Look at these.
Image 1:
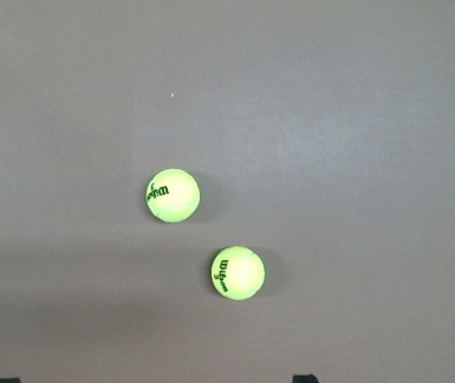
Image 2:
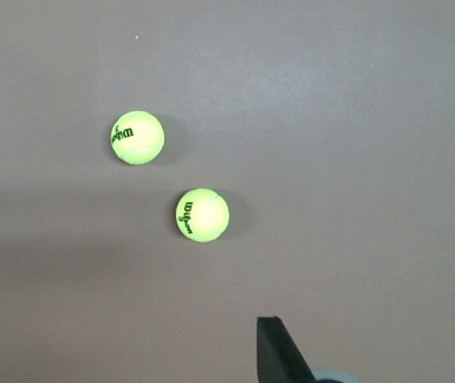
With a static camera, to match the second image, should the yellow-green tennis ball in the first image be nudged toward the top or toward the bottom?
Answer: toward the top
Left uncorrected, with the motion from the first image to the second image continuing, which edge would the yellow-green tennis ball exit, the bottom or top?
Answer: top
